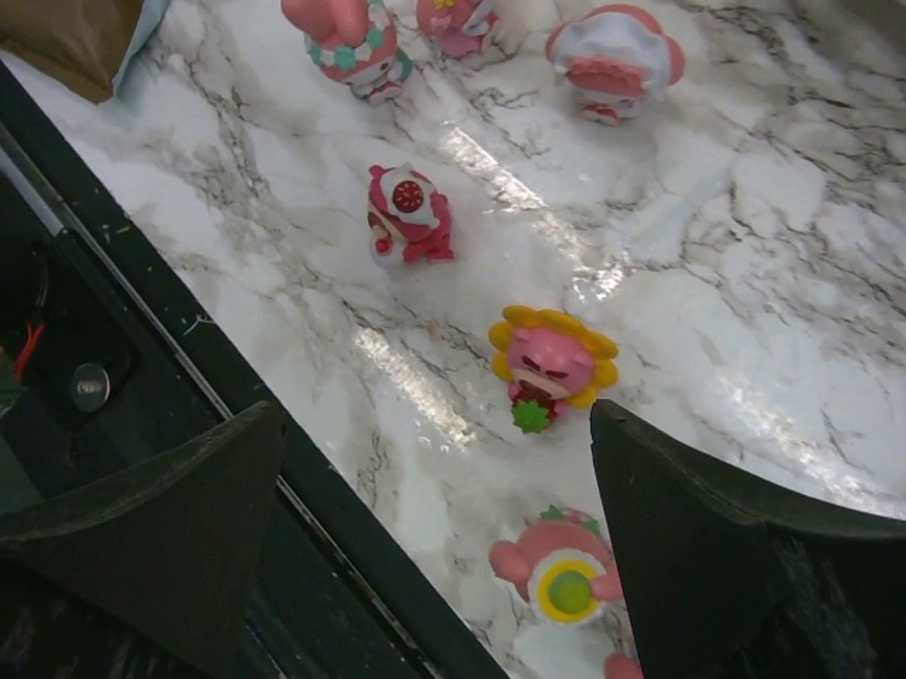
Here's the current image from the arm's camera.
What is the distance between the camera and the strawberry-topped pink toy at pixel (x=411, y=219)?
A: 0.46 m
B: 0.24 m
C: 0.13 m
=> B: 0.24 m
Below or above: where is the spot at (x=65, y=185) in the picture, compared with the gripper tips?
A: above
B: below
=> A: above
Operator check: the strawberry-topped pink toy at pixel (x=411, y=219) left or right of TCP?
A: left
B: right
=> A: left
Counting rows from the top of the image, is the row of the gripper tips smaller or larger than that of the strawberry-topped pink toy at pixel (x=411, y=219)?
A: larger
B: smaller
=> A: larger
